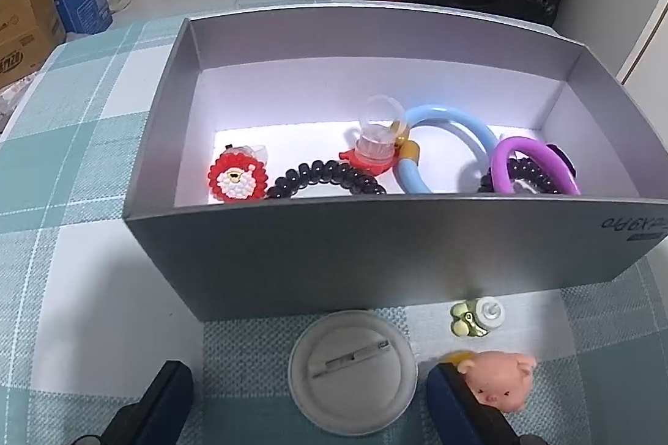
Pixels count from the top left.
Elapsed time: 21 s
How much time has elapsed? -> 21 seconds
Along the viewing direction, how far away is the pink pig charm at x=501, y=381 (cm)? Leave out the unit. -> 9.6
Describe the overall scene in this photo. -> An open grey box holding several colourful trinkets and bands sits on a teal and white checked cloth. In front of it are a round pin-back badge lying face down, a small green and white trinket and a pink pig figure. Two dark gripper fingers reach in from the bottom edge.
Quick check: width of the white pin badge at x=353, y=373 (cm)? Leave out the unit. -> 4.2
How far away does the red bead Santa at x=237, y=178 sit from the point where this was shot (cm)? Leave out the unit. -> 13.7
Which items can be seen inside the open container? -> It holds a red and white beaded piece, black beaded or coiled bands, a light blue ring-shaped band, a purple band and a clear plastic piece with a red base.
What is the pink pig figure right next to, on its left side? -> The pig is next to the right-hand dark gripper finger.
